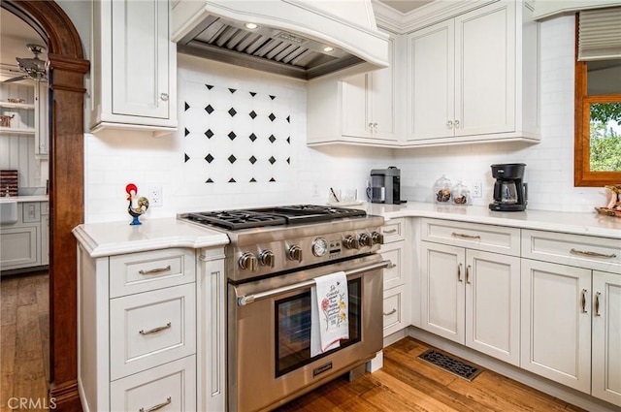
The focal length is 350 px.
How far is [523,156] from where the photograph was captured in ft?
8.71

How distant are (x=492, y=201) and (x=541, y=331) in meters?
1.13

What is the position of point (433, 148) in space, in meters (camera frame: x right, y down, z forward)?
(1.12, -0.52, 3.25)

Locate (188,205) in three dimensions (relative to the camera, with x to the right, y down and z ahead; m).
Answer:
(-0.77, -0.01, 2.24)

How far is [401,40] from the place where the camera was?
10.2 ft

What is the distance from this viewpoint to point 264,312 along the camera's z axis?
1.65 m

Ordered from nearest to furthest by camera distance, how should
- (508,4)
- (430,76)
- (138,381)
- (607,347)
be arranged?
(138,381) → (607,347) → (508,4) → (430,76)

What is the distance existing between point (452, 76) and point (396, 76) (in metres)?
0.49

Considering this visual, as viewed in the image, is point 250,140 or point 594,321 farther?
point 250,140

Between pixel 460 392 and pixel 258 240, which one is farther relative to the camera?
pixel 460 392

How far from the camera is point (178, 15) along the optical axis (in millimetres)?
1764

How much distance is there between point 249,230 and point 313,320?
59 centimetres

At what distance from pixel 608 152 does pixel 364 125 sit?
1640 mm

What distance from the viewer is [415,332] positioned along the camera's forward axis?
2.77 metres

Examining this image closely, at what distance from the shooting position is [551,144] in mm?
2521

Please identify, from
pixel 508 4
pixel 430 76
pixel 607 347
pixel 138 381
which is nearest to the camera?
pixel 138 381

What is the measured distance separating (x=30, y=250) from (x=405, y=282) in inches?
191

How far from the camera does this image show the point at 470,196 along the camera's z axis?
299 cm

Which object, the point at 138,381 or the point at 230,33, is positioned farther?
the point at 230,33

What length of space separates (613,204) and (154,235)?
2642 millimetres

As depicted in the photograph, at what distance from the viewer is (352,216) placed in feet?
7.07

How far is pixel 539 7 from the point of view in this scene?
8.07ft

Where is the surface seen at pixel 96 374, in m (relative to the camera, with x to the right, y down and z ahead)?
(-0.84, 0.66, 1.39)
